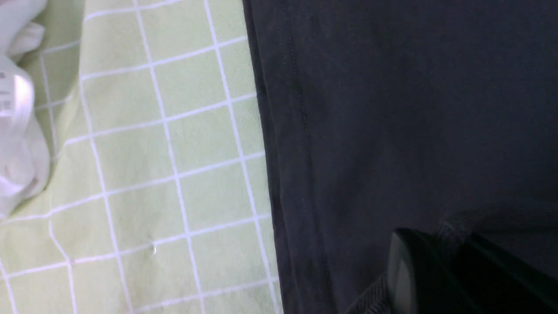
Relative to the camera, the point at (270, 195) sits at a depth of 0.25 m.
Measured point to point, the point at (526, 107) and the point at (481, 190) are 0.05 m apart.
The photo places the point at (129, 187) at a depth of 0.26 m.
